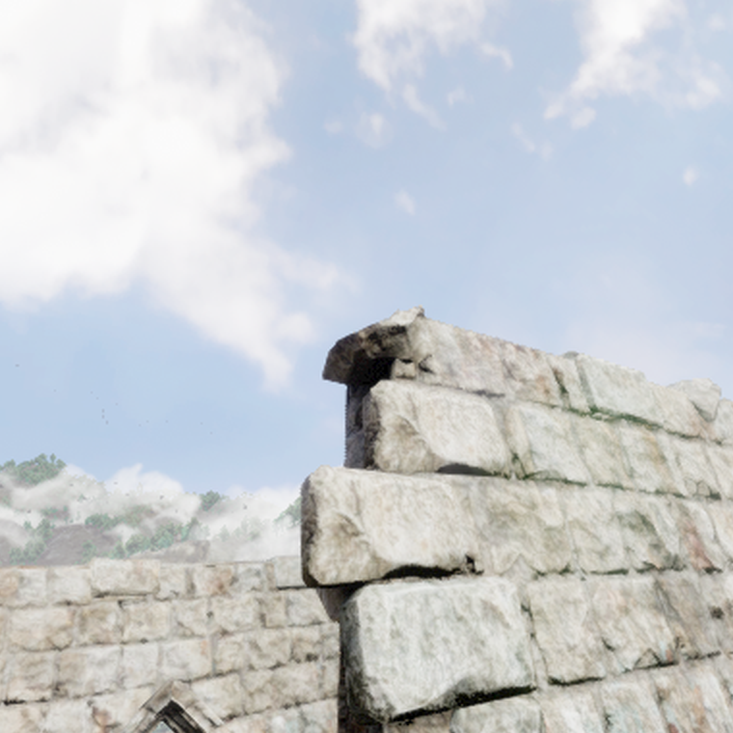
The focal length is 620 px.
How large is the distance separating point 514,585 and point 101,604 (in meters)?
5.69

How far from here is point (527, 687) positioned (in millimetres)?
2282

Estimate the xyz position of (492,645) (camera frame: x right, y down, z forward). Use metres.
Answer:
(0.46, 1.00, 2.23)

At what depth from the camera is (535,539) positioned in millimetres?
2706

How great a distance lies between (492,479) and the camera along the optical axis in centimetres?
271

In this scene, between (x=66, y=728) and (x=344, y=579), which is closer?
(x=344, y=579)

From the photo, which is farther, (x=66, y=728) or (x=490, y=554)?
(x=66, y=728)

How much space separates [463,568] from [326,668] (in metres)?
6.26

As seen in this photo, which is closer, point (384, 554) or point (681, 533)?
point (384, 554)

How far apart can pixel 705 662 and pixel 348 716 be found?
1.93m

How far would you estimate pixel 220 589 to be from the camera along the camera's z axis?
7517 mm

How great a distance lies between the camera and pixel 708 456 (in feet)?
13.4

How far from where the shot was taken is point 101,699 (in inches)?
251

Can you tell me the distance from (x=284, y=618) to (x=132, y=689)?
1864 millimetres

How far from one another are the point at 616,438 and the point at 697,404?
1.23 metres

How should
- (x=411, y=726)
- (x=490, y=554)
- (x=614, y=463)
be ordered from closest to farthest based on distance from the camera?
(x=411, y=726) → (x=490, y=554) → (x=614, y=463)

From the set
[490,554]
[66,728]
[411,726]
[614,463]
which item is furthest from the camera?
[66,728]

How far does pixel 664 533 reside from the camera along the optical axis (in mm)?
3334

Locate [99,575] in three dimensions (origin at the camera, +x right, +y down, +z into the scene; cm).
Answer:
(-281, 224, 682)

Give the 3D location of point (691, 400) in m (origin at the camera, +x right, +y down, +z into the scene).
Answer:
(2.32, 0.26, 4.29)

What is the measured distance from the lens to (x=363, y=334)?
2649mm

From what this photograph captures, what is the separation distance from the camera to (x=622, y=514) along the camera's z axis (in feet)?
10.4

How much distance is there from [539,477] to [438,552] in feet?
2.76
